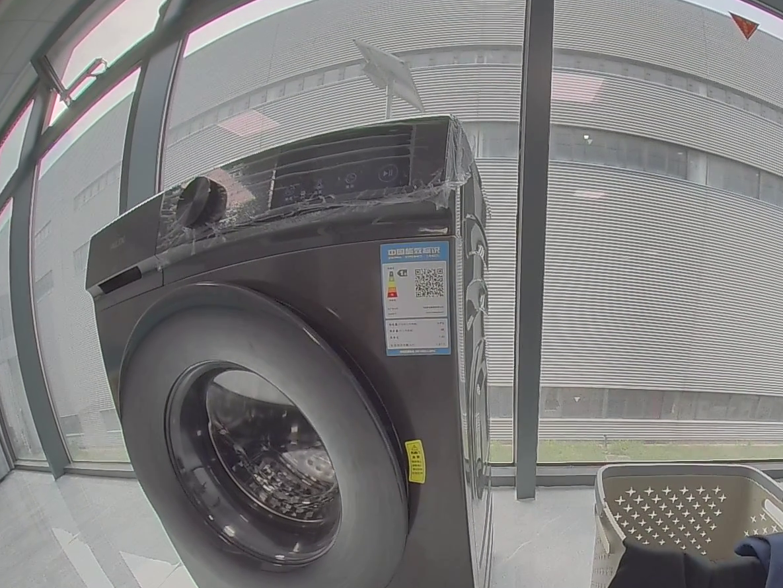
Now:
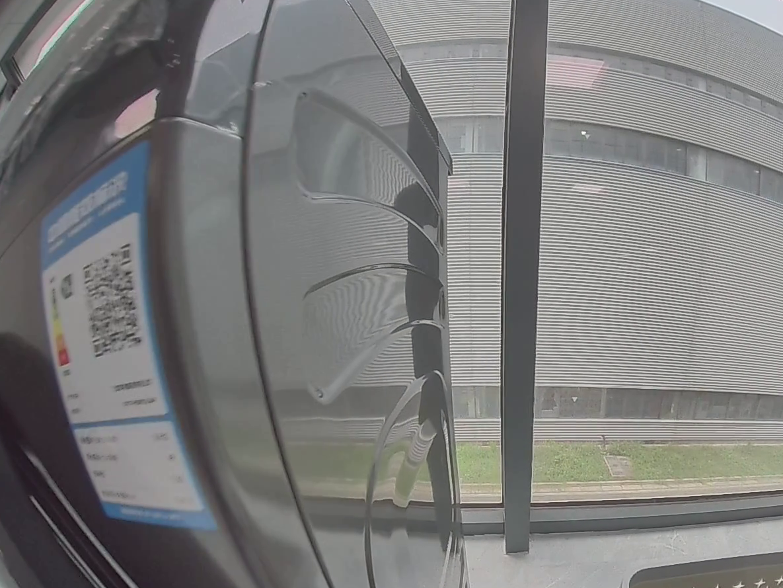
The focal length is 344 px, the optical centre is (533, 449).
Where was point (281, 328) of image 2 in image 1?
[465, 301]
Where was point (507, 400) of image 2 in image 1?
[520, 373]
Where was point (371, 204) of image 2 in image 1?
[474, 253]
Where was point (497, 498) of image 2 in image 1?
[509, 460]
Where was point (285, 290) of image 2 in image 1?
[465, 289]
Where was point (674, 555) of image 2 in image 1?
hidden
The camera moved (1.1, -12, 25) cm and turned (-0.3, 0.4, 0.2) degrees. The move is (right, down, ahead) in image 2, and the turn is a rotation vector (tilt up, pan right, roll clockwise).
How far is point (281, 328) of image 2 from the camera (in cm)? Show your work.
Same point in image 1: (465, 301)
Lens distortion: too large to triangulate
Estimated depth ≈ 9.9 cm
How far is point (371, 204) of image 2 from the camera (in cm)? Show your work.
Same point in image 1: (474, 253)
Lens distortion: too large to triangulate
Estimated depth ≈ 15.7 cm
